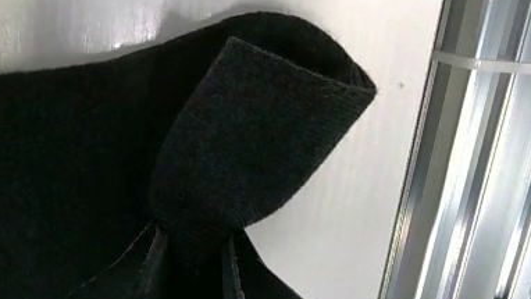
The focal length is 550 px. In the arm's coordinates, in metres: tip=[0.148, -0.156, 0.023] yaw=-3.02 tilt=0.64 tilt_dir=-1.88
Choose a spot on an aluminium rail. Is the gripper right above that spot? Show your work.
Aluminium rail: pixel (515, 150)
Going straight down, the gripper lands at: (198, 232)
Gap right in the image ≈ 0.127 m
Gap up in the image ≈ 0.008 m
Image right, in the arm's axes = (cos(yaw), sin(yaw)) = (cos(-3.02), sin(-3.02)) = (-0.993, -0.121)
Image up, in the arm's axes = (-sin(yaw), cos(yaw)) = (0.121, -0.993)
Move = gap right × image right + gap up × image up = 0.127 × (-0.993, -0.121) + 0.008 × (0.121, -0.993) = (-0.125, -0.023) m
New position = tip + move = (0.148, -0.156) + (-0.125, -0.023) = (0.023, -0.179) m
Length of the move = √((-0.125)² + (-0.023)²) = 0.127 m
Lined up (within 0.02 m)? 0.127 ≥ 0.02, so no
